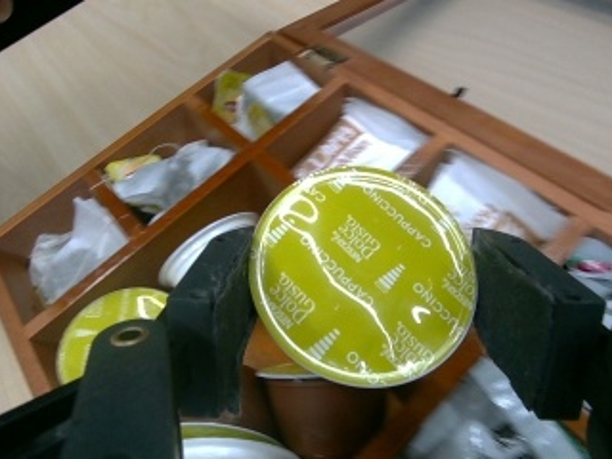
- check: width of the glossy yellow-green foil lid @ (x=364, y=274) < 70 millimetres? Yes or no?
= Yes.
